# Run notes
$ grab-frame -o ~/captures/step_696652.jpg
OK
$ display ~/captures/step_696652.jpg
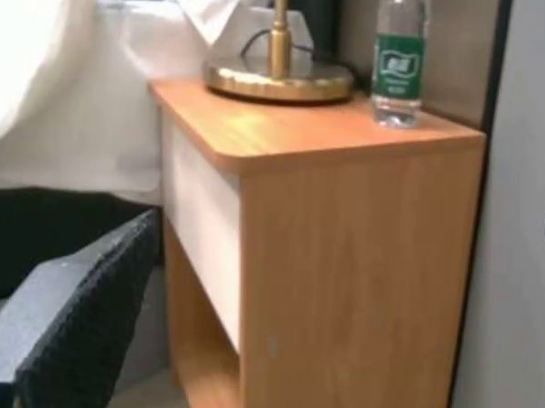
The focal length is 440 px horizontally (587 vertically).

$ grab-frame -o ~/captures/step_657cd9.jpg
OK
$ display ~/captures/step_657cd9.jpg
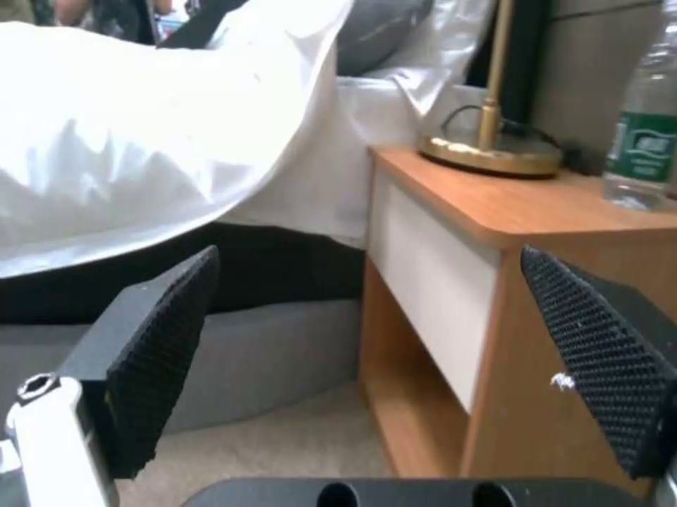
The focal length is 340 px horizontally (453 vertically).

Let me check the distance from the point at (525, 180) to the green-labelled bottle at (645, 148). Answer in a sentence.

Measured in 3D, the distance from the point at (525, 180) to the green-labelled bottle at (645, 148) is 5.5 in.

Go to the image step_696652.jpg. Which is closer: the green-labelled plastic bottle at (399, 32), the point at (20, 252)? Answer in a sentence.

Comparing how far the green-labelled plastic bottle at (399, 32) and the point at (20, 252) are from the camera, the nearer is the green-labelled plastic bottle at (399, 32).

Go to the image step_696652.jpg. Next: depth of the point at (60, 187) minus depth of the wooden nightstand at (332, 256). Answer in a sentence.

The additional distance from the camera to the point at (60, 187), beyond the wooden nightstand at (332, 256), is 11.3 in.

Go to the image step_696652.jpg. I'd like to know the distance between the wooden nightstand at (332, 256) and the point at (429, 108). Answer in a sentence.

The 3D distance between the wooden nightstand at (332, 256) and the point at (429, 108) comes to 8.9 in.

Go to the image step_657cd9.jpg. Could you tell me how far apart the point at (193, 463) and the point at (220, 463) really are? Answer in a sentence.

The actual distance between the point at (193, 463) and the point at (220, 463) is close to 2.1 in.

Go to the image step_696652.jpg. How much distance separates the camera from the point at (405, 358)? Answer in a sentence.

Relative to the camera, the point at (405, 358) sits at a depth of 23.2 in.

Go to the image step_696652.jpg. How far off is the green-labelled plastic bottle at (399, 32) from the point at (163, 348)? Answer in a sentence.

As the crow flies, the point at (163, 348) to the green-labelled plastic bottle at (399, 32) is 27.7 in.

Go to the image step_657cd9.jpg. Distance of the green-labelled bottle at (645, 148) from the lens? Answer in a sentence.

From where the picture was taken, the green-labelled bottle at (645, 148) is about 15.3 in away.

